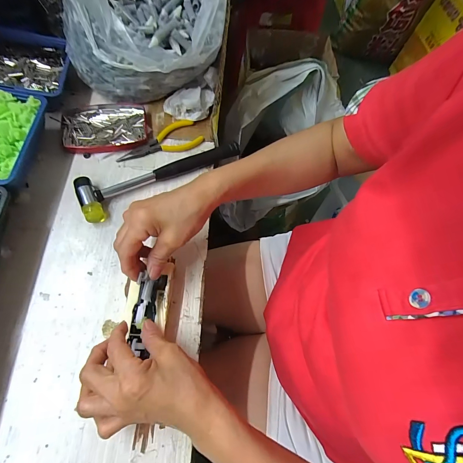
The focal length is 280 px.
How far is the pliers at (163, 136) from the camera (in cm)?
41.5
